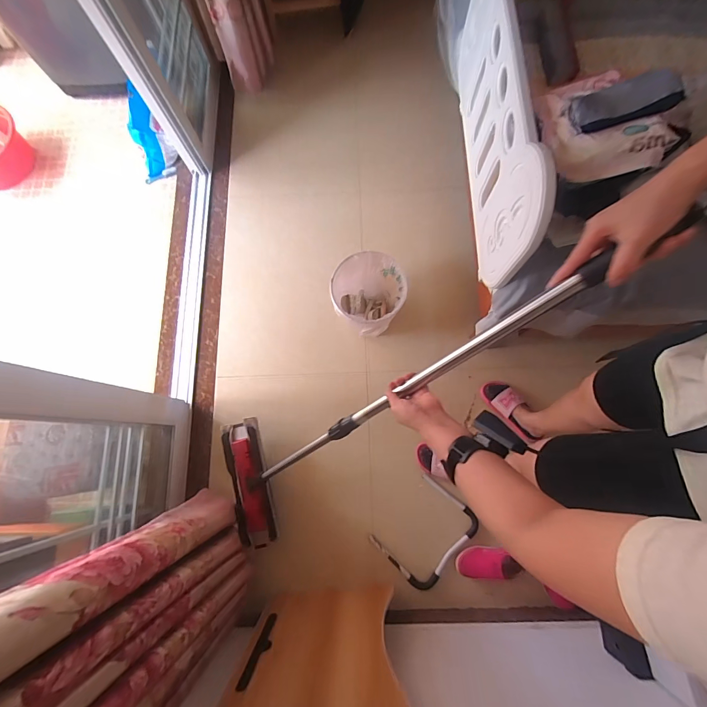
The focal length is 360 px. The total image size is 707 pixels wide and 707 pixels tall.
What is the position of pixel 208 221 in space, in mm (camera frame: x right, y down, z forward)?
(-628, -571, 1549)

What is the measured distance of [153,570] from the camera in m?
0.711

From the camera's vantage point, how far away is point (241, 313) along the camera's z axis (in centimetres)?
143.2

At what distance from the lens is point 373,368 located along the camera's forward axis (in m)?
1.356

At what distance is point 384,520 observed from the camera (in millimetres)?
1254

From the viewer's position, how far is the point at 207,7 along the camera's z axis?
1.437 metres

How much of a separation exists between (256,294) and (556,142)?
3.679ft

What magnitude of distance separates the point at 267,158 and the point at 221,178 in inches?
9.05

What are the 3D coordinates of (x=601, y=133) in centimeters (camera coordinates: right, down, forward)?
(49.7, -44.1, 71.8)

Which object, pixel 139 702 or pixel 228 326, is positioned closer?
pixel 139 702

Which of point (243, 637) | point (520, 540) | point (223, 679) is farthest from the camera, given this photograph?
point (243, 637)

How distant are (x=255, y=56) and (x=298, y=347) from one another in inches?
56.41

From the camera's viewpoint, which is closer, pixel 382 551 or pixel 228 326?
pixel 382 551

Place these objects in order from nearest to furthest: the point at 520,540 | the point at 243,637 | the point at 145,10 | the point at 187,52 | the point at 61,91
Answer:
the point at 520,540 → the point at 243,637 → the point at 145,10 → the point at 187,52 → the point at 61,91

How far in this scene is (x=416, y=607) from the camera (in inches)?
46.06

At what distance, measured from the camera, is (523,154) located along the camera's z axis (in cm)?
76.5

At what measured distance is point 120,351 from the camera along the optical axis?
6.623 feet

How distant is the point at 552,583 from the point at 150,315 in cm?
219.8

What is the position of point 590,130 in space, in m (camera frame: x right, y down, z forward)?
(0.482, -0.452, 0.727)

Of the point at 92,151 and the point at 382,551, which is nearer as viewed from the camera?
the point at 382,551

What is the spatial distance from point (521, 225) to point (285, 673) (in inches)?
45.91

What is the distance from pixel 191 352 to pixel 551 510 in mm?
1333

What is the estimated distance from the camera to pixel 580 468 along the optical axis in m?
0.678
